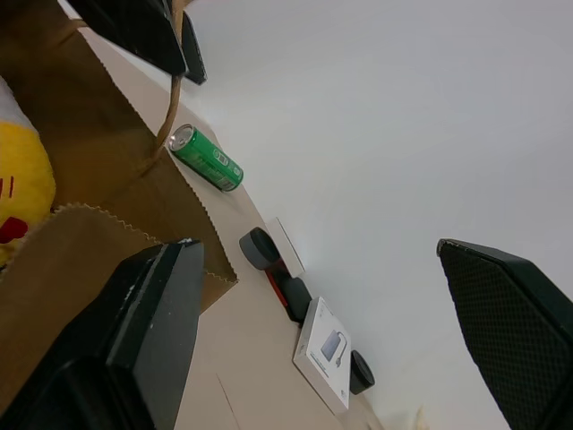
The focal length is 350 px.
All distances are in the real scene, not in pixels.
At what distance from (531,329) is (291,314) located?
21.30 inches

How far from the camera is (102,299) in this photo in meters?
0.066

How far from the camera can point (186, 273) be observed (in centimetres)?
8.4

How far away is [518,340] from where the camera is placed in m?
0.069

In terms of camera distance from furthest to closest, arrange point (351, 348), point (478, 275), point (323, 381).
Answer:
point (351, 348) → point (323, 381) → point (478, 275)

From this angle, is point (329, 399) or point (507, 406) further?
point (329, 399)

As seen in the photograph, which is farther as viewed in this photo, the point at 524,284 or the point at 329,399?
the point at 329,399

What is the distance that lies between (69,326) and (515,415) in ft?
0.288

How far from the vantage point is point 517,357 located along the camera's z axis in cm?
7.0

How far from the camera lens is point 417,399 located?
0.629 m

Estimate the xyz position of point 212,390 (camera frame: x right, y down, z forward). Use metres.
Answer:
(-0.061, 0.154, 0.306)

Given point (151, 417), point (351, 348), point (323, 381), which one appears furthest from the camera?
point (351, 348)

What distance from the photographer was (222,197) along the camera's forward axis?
68.9 centimetres

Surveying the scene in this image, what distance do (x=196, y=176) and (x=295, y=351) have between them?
1.106 ft

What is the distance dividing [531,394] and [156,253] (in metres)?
0.082

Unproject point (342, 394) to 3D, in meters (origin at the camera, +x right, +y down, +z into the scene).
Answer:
(0.085, 0.255, 0.495)

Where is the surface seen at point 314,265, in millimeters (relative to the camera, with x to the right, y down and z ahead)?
(69, 108, 746)

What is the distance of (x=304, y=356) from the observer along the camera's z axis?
478 millimetres

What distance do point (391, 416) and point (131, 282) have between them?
2.332ft

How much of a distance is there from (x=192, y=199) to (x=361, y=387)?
0.576 metres

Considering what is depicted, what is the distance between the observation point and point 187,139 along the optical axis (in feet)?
1.866

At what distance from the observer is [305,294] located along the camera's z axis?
65.7cm
